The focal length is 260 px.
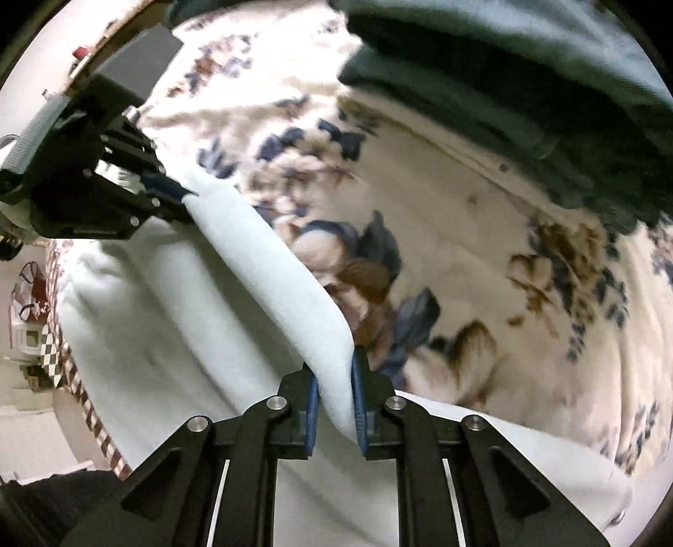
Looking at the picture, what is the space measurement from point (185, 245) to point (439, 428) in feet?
0.457

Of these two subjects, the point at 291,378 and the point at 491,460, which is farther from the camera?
the point at 291,378

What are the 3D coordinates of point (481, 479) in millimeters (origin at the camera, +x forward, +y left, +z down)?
(39, -33, 44)

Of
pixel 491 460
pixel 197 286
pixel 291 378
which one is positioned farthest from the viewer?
pixel 197 286

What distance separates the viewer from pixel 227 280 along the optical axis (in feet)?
0.381

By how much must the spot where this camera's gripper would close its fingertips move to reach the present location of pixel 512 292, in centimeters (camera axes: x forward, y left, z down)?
(0.8, -11.3, -3.2)

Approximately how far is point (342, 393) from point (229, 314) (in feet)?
0.209

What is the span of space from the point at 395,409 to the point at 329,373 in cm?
2.8

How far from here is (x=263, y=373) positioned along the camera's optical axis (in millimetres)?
103

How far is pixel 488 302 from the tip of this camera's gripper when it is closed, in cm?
9.8

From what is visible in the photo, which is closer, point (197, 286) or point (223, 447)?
point (223, 447)

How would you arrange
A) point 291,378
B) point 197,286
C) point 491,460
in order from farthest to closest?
point 197,286, point 291,378, point 491,460

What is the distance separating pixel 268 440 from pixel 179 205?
11.7 cm

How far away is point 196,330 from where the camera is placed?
11.0cm

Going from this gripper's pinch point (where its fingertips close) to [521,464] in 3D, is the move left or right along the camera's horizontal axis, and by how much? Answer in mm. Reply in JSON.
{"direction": "right", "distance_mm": 48}

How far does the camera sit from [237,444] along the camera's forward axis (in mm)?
50

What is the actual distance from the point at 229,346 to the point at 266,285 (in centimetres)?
3.6

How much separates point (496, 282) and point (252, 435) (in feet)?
0.506

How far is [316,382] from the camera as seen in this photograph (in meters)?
0.086

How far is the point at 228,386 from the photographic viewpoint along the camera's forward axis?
0.102 meters

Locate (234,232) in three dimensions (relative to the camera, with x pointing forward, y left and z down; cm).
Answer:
(10.6, 4.4, -2.4)

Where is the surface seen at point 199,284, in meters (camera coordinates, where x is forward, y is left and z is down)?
(0.116, 0.067, -0.001)

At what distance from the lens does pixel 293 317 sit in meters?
0.095

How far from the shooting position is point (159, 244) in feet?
0.399

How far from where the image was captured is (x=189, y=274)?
0.117 meters

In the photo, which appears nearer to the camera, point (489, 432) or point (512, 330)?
point (489, 432)
